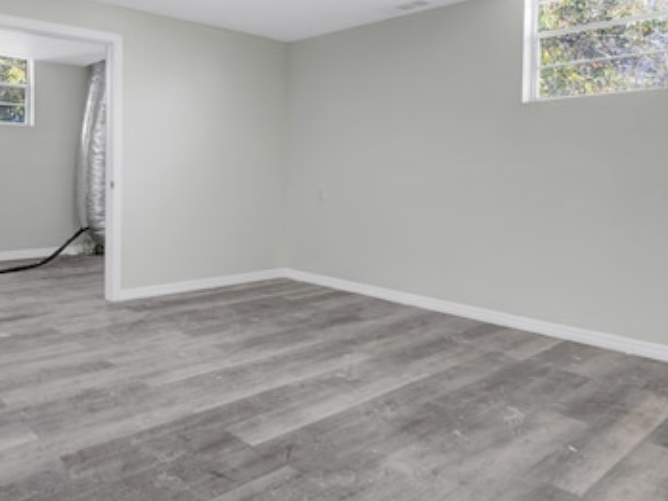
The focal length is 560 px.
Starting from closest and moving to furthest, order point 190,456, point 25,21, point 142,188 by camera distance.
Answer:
1. point 190,456
2. point 25,21
3. point 142,188

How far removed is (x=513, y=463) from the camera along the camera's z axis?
2.38 meters

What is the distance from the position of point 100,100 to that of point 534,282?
5.44 metres

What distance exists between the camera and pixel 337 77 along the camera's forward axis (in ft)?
17.6

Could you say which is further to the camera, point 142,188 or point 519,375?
point 142,188

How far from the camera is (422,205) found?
4878 mm

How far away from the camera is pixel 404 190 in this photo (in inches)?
196

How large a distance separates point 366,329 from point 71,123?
203 inches

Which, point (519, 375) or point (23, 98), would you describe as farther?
point (23, 98)

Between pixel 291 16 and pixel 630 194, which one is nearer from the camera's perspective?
pixel 630 194

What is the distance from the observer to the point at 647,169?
381 cm

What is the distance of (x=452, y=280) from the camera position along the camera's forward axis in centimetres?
475

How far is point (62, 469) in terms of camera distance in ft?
6.63

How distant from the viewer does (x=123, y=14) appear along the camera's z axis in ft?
14.3

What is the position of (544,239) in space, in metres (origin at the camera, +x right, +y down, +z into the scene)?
(1.43, -0.10, 4.27)

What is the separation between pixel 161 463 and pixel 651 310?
314cm

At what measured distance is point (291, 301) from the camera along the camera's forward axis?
16.1 ft

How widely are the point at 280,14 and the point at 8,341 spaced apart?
3.37 metres

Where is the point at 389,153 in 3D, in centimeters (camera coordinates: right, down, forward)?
(45, -87, 504)

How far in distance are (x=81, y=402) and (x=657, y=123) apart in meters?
3.68

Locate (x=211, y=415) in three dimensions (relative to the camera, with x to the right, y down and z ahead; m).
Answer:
(-0.57, 0.74, 2.56)

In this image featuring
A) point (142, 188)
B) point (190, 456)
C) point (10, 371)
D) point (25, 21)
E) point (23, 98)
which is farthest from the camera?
point (23, 98)

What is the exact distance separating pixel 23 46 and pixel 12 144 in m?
1.26
